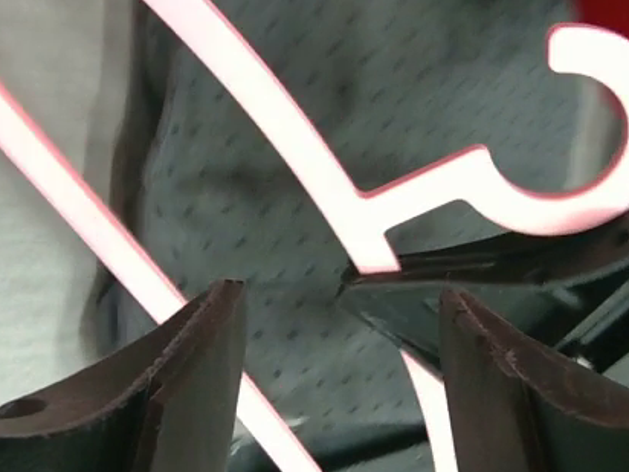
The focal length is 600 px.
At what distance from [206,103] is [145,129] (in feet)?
0.113

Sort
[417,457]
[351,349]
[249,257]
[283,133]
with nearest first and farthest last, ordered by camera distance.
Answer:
1. [283,133]
2. [249,257]
3. [351,349]
4. [417,457]

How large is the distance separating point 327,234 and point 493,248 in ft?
0.405

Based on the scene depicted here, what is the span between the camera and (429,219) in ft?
1.325

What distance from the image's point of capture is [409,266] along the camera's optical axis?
0.812 feet

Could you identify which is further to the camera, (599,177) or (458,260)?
(458,260)

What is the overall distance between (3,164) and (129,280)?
0.239 ft

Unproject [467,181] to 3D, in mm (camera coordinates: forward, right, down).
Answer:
(222, 58, -21)

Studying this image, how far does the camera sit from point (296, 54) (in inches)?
12.39

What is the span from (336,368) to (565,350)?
6.75 inches

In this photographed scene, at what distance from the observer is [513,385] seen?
81mm

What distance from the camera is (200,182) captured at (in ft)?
0.961

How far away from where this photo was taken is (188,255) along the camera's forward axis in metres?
0.292

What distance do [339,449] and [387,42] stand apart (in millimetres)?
278

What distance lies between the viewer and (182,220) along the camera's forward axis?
28.6cm

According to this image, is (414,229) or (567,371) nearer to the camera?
(567,371)

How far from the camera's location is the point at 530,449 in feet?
0.233

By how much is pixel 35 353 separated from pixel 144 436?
9.38 inches

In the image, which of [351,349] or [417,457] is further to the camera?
[417,457]

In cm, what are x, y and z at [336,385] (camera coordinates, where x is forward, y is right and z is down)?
(37.2, 1.4, 9.2)

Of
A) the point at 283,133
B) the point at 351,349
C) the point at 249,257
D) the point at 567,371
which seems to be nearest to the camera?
the point at 567,371

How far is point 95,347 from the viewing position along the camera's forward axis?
301 mm

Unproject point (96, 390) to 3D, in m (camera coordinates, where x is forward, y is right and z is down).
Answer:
(0.081, -0.028, 0.020)
